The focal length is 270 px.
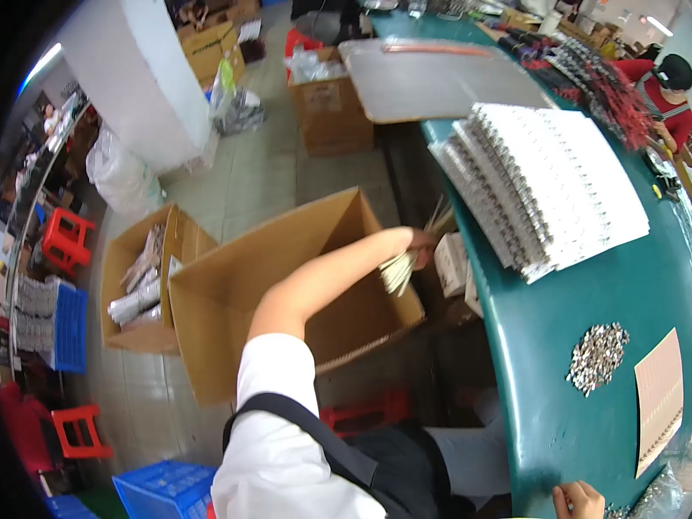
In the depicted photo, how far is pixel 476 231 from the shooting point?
1.165 feet

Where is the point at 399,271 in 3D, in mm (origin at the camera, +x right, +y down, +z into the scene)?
(89, 21, 445)

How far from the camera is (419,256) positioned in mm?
476

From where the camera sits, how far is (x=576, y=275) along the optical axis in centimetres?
30.3

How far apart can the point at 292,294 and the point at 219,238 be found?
108.1cm

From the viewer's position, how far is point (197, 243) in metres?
0.873

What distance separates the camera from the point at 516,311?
30.3 centimetres

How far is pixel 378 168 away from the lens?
128.5 cm

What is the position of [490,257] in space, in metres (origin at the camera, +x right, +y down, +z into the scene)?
(0.202, -0.005, 0.337)

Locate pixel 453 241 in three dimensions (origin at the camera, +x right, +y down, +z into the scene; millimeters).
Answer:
(167, -30, 393)

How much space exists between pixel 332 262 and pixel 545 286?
31.6 cm

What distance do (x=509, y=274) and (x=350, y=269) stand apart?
231 millimetres

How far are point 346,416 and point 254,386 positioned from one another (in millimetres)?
749

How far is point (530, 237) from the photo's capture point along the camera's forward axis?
0.270m

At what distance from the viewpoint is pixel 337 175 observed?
1.315 m

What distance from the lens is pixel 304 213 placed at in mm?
656

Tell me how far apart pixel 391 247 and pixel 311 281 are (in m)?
0.158
